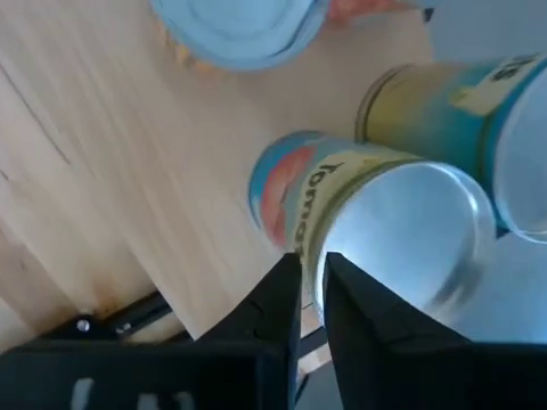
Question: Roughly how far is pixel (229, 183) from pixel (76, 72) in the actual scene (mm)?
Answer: 86

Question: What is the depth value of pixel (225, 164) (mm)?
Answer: 192

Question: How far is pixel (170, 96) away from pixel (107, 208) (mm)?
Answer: 64

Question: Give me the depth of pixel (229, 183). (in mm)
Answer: 196

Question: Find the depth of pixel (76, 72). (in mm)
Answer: 162

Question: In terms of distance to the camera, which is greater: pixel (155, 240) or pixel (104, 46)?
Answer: pixel (155, 240)

